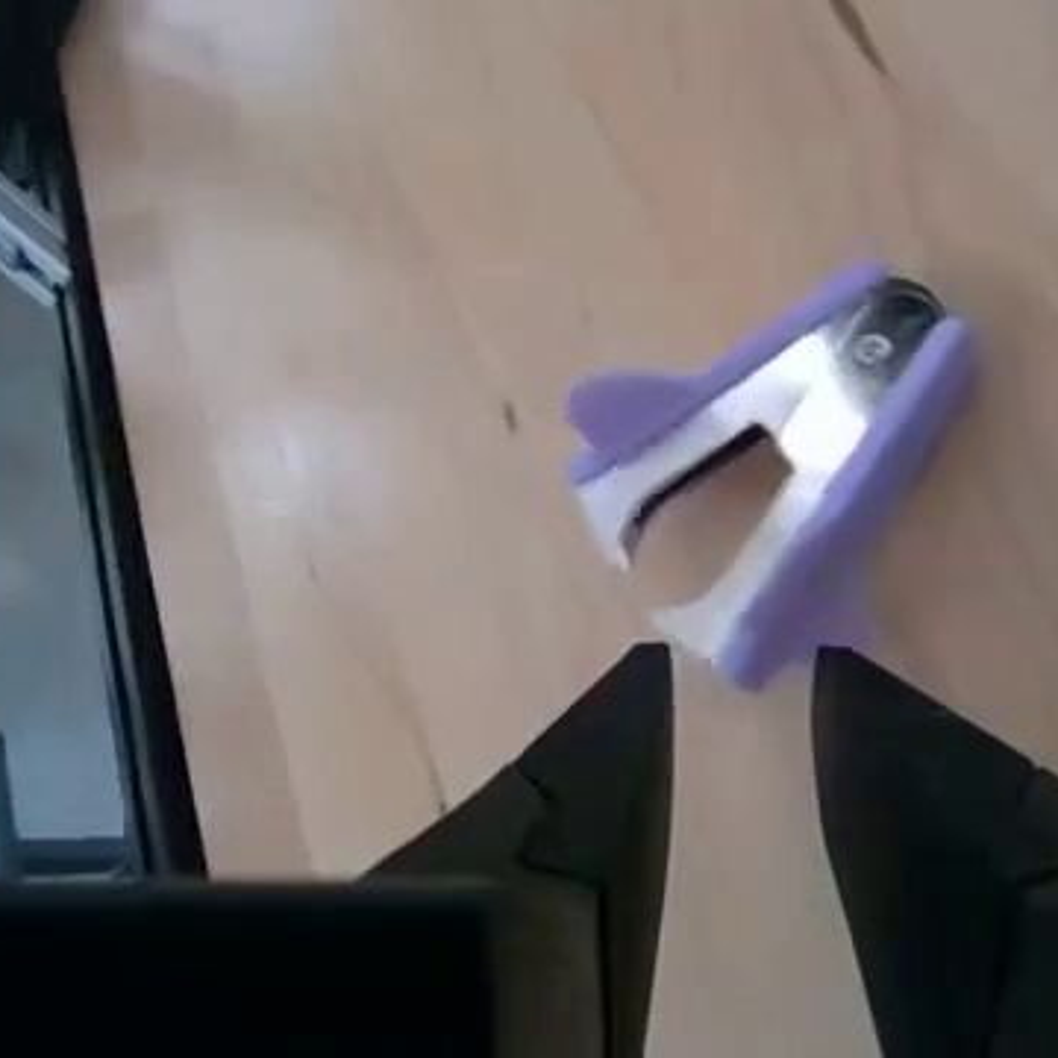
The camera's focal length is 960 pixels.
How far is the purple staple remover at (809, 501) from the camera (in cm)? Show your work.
Real span ≈ 4.4 cm
Edges: (744, 343), (865, 636)
Span in the image = √((865 - 744)² + (636 - 343)²) = 317 px
Distance from the camera = focal length · real span / span in the image = 960 · 4.4 / 317 = 13.3 cm
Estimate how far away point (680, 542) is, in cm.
15.2
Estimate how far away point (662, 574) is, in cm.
15.3
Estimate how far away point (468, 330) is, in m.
0.192
